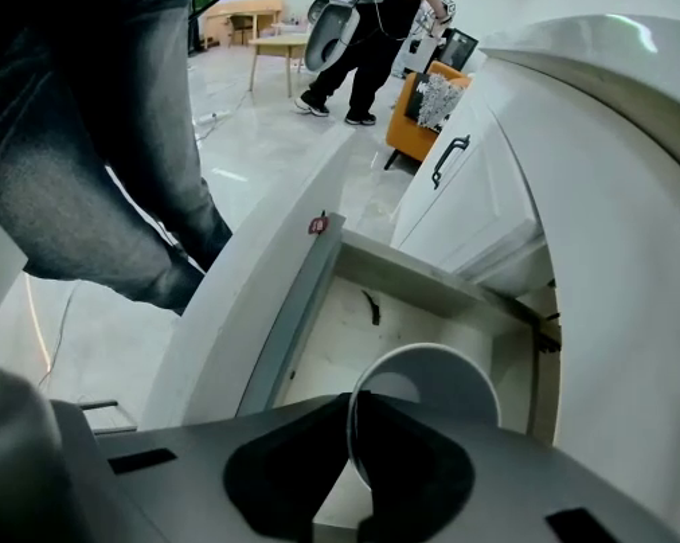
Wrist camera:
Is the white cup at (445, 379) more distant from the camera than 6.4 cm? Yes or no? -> Yes
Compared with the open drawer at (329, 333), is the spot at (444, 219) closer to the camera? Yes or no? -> No
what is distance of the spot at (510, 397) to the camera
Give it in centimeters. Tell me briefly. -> Looks like 14.4 cm.
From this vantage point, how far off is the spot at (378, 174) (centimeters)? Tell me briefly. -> Somewhere near 118.4 cm.
